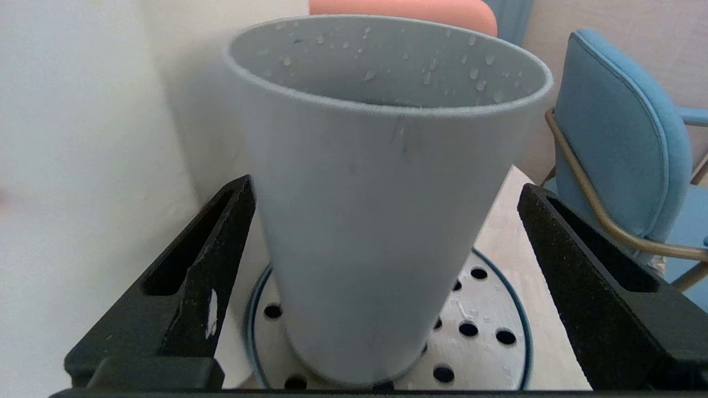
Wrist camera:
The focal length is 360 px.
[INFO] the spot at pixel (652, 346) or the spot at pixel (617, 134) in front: The spot at pixel (652, 346)
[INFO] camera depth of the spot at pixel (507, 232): 11.0 inches
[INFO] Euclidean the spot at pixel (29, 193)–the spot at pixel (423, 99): 5.0 inches
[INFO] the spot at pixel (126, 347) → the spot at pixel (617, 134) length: 30.3 inches
